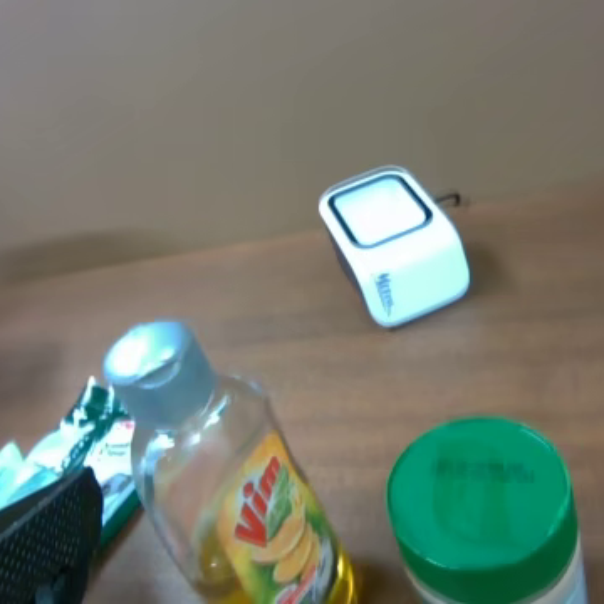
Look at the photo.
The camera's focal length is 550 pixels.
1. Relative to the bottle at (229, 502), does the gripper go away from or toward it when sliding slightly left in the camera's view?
toward
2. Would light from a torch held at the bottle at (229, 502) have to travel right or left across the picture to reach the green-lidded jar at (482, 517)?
right
